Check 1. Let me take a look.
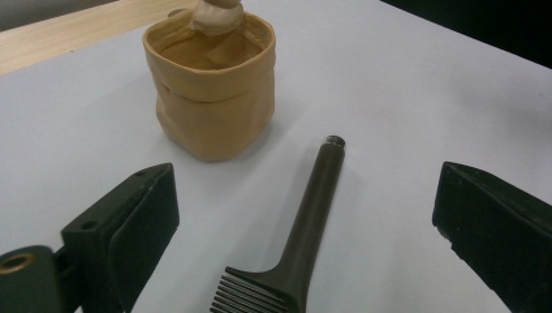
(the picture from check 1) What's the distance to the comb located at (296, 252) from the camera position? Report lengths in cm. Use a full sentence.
The comb located at (296, 252) sits 16.5 cm from the camera.
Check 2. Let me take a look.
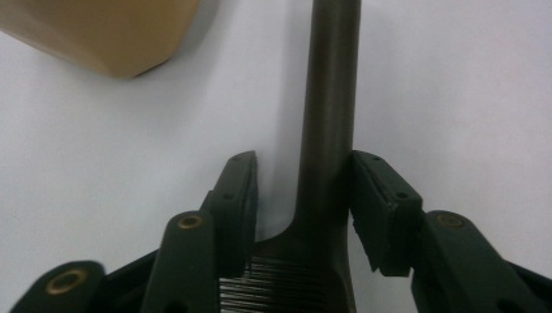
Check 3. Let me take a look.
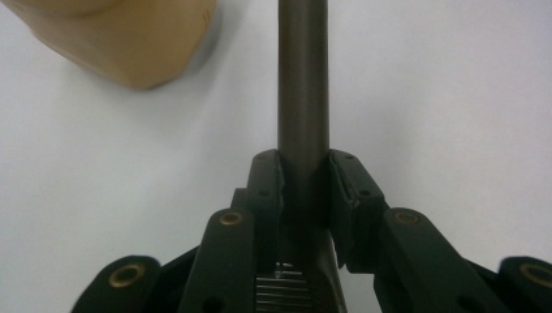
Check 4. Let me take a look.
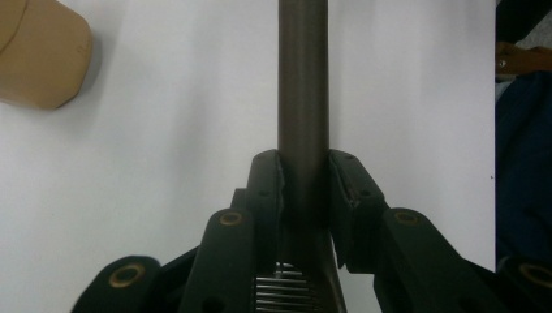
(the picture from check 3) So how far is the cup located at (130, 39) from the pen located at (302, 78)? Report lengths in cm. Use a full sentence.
The distance separating the cup located at (130, 39) and the pen located at (302, 78) is roughly 6.8 cm.
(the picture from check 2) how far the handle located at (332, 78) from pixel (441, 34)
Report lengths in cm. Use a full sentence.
The real-world distance between the handle located at (332, 78) and pixel (441, 34) is approximately 7.3 cm.
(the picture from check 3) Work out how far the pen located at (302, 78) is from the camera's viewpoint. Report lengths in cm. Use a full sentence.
The estimated depth of the pen located at (302, 78) from the camera is 8.4 cm.
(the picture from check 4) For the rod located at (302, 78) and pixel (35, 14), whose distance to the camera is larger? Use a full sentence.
Between the rod located at (302, 78) and pixel (35, 14), the greater distance from the camera belongs to pixel (35, 14).
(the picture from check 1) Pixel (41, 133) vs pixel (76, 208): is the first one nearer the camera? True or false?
False.
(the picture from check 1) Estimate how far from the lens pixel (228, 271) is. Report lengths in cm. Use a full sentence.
Looking through the camera, pixel (228, 271) is about 15.4 cm away.
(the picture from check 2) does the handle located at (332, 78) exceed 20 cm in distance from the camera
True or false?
False.
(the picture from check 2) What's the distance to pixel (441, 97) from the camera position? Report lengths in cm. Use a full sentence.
The camera's distance to pixel (441, 97) comes out to 12.0 cm.
